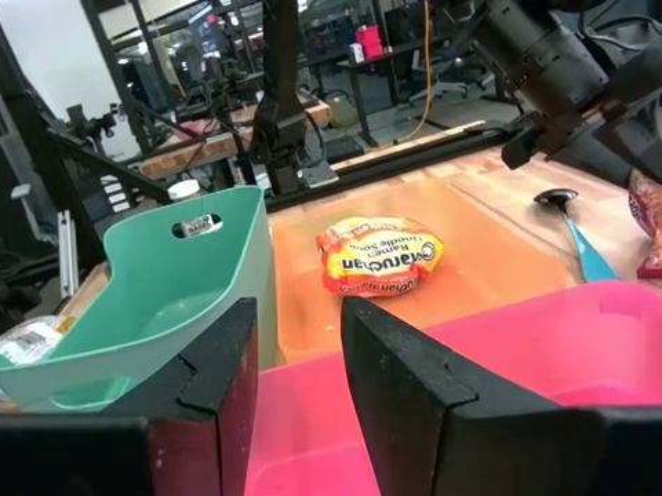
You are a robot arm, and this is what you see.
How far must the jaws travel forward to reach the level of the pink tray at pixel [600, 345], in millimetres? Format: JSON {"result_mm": 132}
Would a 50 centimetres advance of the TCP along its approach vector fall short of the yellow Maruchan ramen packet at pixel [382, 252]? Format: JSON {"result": false}
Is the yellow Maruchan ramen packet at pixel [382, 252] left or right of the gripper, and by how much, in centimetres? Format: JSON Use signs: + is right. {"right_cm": 9.7}
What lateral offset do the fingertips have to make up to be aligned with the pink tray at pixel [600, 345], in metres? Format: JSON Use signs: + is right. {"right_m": 0.188}
